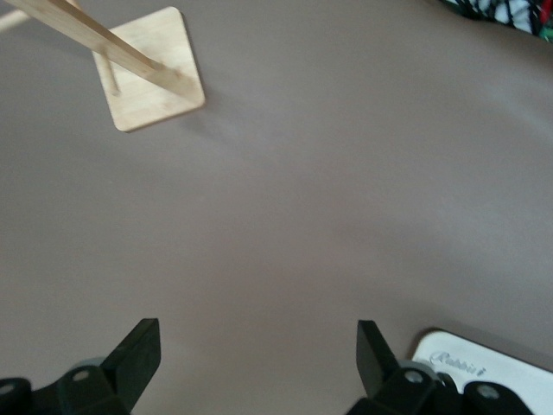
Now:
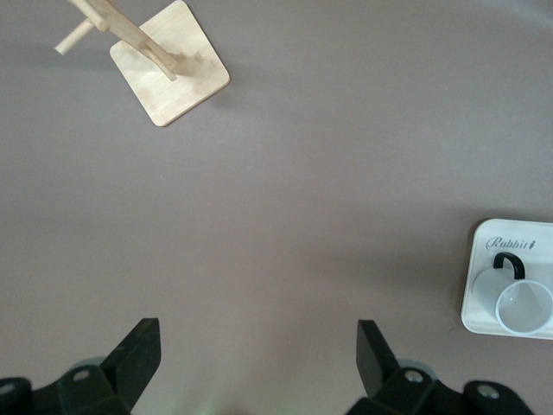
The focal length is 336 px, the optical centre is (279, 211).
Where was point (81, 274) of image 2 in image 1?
[3, 257]
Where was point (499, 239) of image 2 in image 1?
[447, 353]
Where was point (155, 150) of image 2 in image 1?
[110, 154]
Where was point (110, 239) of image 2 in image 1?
[41, 231]
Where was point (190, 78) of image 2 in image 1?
[164, 90]
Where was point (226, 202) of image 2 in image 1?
[168, 228]
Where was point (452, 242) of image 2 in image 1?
[394, 341]
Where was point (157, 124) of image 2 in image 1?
[119, 128]
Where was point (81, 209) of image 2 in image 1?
[21, 192]
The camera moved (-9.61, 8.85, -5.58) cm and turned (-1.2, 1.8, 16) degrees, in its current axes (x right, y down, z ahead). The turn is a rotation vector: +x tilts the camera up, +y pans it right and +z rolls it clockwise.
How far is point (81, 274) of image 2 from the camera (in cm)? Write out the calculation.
Match in image 1: (3, 257)
Lens distortion: small
With the camera's turn undone = (3, 257) rotated by (1.2, -1.8, -16) degrees = (10, 328)
Disparity in x = 10 − 81 = -71 px
Pixels from centre = 10 − 279 = -269 px
Depth = (focal length × move right − pixels from centre × move ahead) / disparity = (336 × (-9.61) − (-269) × (-5.58)) / (-71) = (-3228.96 − 1501.02) / (-71) = -4729.98 / (-71) = 66.6 cm
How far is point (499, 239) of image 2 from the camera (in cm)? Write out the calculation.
Match in image 1: (447, 353)
Lens distortion: small
With the camera's turn undone = (447, 353) rotated by (1.2, -1.8, -16) degrees = (464, 294)
Disparity in y = 294 − 239 = 55 px
Pixels from centre = 294 − 211 = 83 px
Depth = (focal length × move down − pixels from centre × move ahead) / disparity = (336 × 8.85 − 83 × (-5.58)) / 55 = (2973.6 − (-463.14)) / 55 = 3436.74 / 55 = 62.5 cm
